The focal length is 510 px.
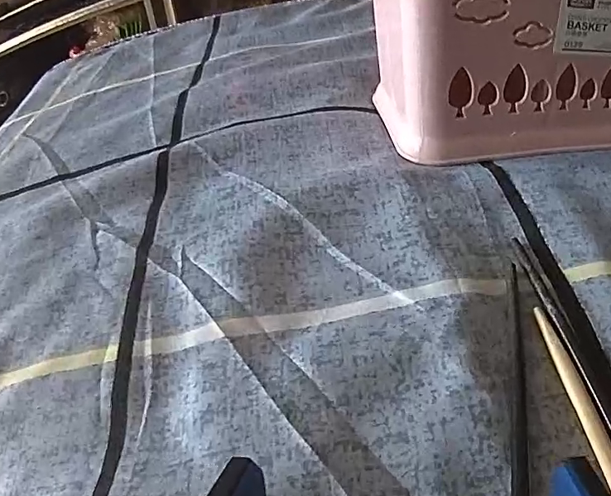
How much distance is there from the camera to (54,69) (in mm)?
530

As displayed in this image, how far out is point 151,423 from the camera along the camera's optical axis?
0.154 m

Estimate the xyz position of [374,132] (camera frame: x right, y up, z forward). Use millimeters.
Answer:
(36, 63, 272)

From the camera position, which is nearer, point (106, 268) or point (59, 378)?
point (59, 378)

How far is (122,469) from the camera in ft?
0.471

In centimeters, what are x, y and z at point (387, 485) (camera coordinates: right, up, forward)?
(2.1, -6.4, 12.5)

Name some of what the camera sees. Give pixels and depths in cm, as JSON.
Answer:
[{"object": "blue checked cloth", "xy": [268, 282], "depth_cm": 19.1}, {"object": "pink basket", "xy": [517, 84], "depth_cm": 22.0}]

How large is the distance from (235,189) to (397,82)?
9.6cm

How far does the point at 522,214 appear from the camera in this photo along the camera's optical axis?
7.87 inches

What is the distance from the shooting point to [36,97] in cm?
46.7

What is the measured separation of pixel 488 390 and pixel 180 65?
383 millimetres

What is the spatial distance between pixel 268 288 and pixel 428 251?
0.062 m

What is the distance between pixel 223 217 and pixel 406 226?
82 millimetres

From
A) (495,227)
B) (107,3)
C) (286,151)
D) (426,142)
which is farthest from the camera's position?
(107,3)

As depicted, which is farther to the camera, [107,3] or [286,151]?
[107,3]

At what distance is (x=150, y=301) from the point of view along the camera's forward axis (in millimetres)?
196

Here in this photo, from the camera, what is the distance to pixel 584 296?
0.533 ft

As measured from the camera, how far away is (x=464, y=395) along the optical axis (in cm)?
14.1
